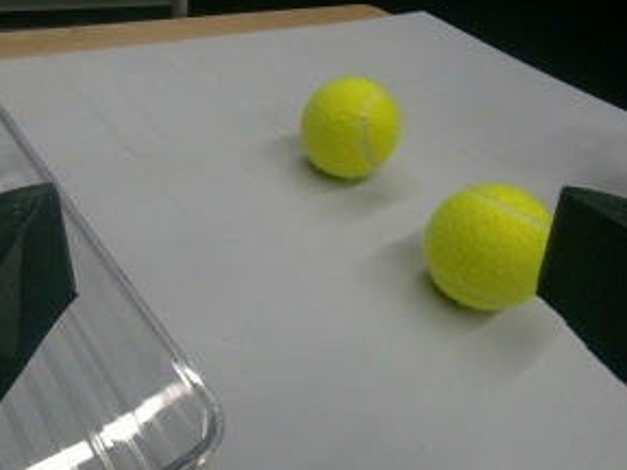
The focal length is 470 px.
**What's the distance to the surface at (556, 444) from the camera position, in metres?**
0.217 m

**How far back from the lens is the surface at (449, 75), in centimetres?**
53.9 cm

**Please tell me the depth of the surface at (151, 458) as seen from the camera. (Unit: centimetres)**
17.1 cm

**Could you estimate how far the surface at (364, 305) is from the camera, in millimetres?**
254 mm

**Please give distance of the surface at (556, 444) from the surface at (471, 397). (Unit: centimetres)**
4.0 cm

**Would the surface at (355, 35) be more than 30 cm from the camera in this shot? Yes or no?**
yes

